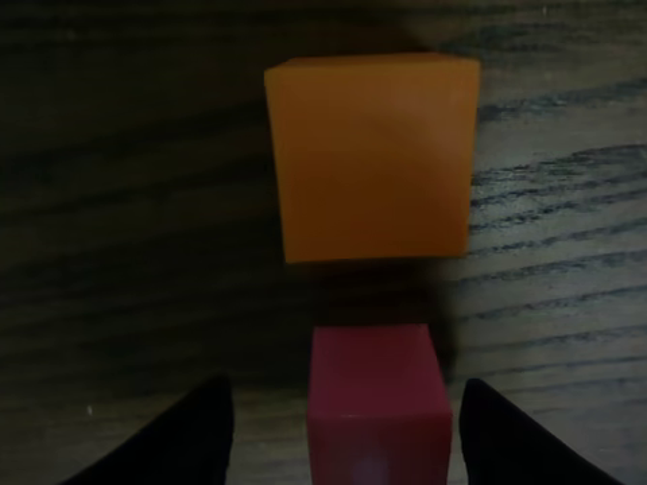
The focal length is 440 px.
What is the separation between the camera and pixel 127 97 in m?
0.079

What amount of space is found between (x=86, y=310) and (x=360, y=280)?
6.1 cm

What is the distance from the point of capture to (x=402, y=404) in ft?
0.254

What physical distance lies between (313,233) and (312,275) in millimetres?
34

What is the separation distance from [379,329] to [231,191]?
0.044m

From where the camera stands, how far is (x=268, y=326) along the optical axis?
0.326 feet

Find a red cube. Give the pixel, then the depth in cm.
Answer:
[378,402], 7.8 cm

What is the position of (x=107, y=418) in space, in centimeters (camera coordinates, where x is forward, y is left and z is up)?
(11.2, 5.5, -4.5)

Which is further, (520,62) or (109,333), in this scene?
(109,333)

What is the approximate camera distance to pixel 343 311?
97 mm

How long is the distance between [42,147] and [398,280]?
7.4cm

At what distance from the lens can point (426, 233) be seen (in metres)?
0.060

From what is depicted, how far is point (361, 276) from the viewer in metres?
0.094

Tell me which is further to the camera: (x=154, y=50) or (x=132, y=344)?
(x=132, y=344)

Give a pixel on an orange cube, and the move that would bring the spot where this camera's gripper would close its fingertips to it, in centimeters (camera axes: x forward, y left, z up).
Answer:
(371, 154), offset (-4.1, -0.2, 4.7)

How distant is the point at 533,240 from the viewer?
0.089m

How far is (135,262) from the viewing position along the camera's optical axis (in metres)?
0.093

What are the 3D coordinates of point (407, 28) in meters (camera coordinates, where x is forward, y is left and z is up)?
(0.073, -0.014, 0.036)
